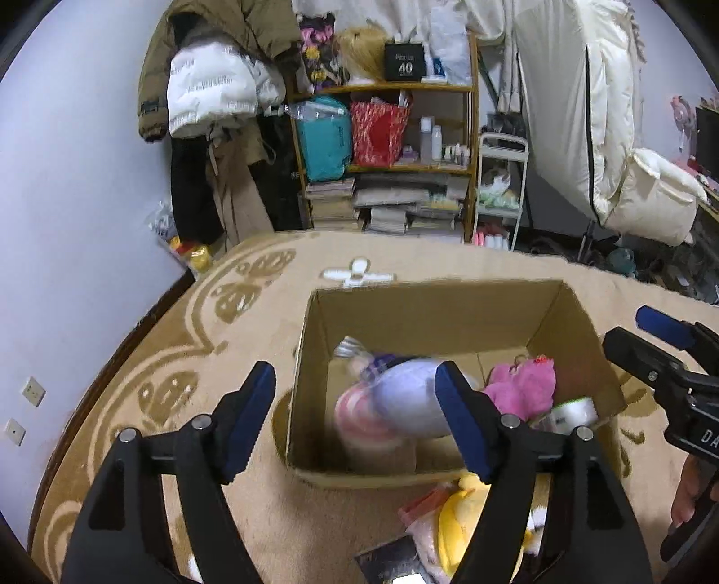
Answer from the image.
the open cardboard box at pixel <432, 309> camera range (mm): 240
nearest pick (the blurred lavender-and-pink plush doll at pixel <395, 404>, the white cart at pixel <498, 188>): blurred lavender-and-pink plush doll
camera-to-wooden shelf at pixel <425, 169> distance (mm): 930
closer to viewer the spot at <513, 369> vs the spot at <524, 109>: spot at <513, 369>
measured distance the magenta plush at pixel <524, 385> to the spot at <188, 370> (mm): 389
